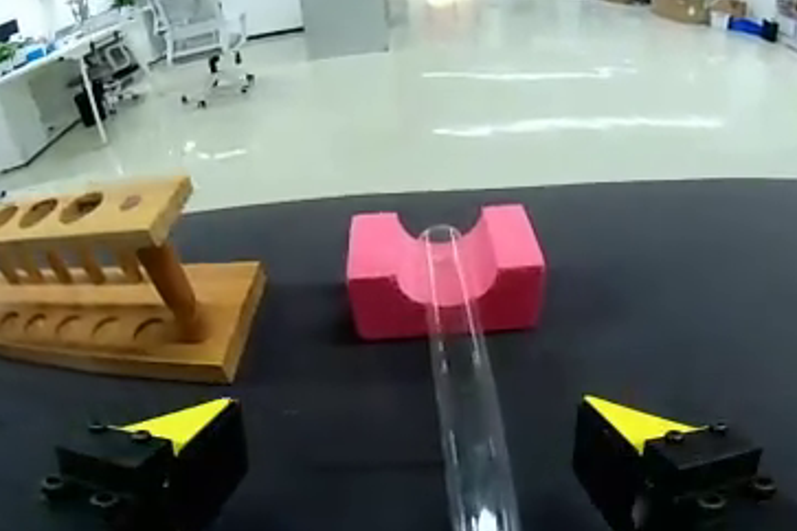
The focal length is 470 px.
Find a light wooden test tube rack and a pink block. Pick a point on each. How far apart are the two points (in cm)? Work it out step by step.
Light wooden test tube rack: at (135, 314), depth ≈ 19.8 cm
Pink block: at (501, 257), depth ≈ 18.4 cm
Difference in the image plane ≈ 17.7 cm
Depth difference = 19.8 - 18.4 = 1.4 cm
Distance = √(difference in the image plane² + depth difference²) = √(17.7² + 1.4²) = 17.8 cm
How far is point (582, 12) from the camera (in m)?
4.443
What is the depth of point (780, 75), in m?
3.127
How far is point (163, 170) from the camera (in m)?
2.145
